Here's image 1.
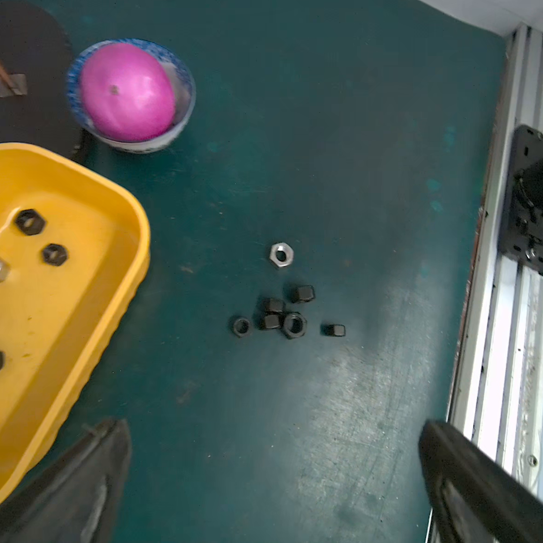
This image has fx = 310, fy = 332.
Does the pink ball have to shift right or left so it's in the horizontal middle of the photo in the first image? right
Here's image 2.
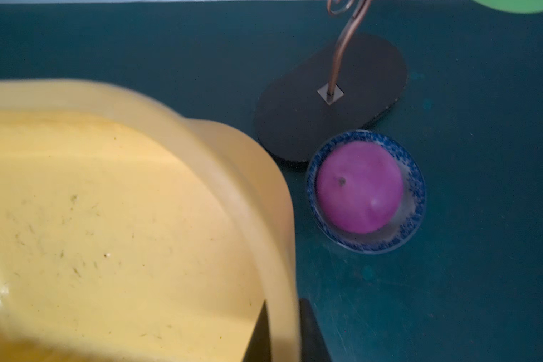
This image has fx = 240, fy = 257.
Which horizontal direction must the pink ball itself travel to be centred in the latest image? left
